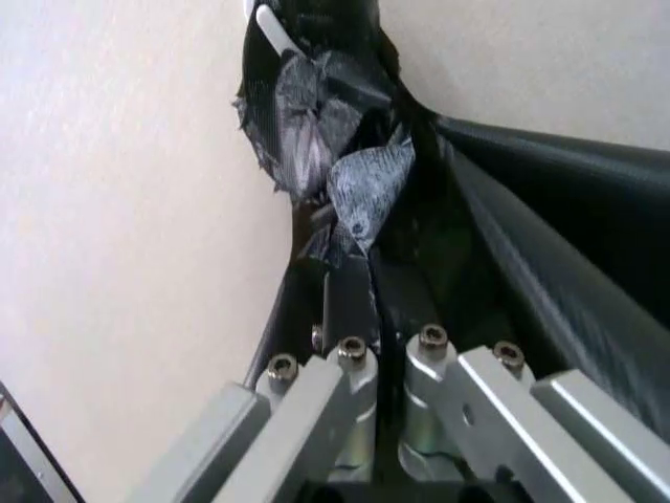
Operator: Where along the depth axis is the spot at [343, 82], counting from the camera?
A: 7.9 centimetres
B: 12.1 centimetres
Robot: B
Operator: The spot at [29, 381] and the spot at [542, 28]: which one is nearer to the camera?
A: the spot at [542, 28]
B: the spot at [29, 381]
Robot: A
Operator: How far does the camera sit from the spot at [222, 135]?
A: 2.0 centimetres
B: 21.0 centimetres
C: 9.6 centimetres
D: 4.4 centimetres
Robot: B
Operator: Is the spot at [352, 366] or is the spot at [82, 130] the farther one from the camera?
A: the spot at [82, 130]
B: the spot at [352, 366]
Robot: A
